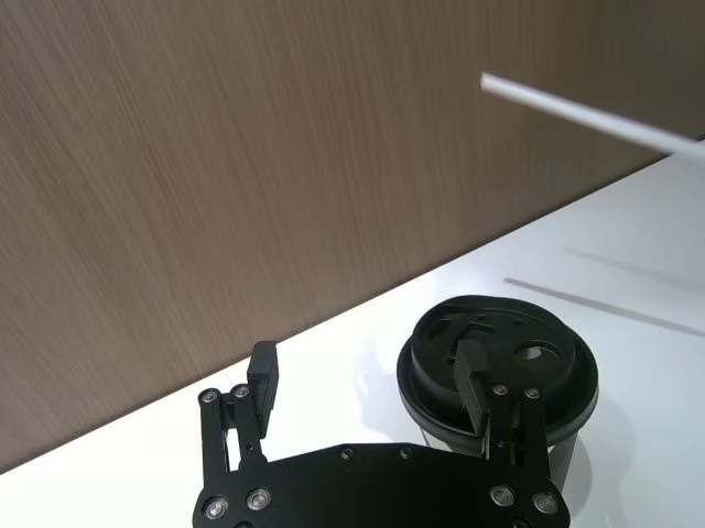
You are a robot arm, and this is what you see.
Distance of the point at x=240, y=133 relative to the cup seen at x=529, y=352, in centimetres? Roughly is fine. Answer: 26 centimetres
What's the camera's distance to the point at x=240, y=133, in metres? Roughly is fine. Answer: 0.34 metres
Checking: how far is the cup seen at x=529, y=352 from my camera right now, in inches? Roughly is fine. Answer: 7 inches
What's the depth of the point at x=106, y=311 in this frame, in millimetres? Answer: 343 millimetres
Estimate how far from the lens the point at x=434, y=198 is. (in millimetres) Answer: 443 millimetres
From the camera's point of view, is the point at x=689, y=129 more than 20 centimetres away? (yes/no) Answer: yes
